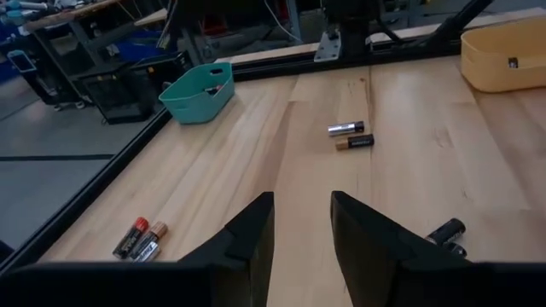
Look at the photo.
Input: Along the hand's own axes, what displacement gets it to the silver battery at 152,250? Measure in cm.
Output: left by 14, down by 14, forward by 14
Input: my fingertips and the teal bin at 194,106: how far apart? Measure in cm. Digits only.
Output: 42
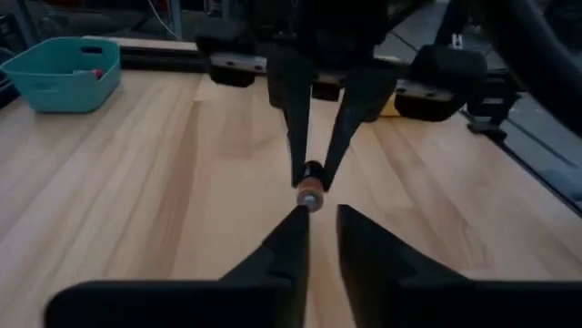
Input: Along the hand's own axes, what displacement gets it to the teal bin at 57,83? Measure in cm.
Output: left by 31, up by 3, forward by 29
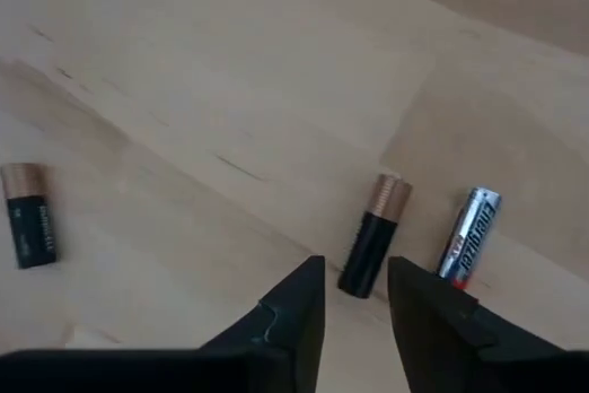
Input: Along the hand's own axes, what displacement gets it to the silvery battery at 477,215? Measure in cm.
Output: right by 5, up by 1, forward by 3
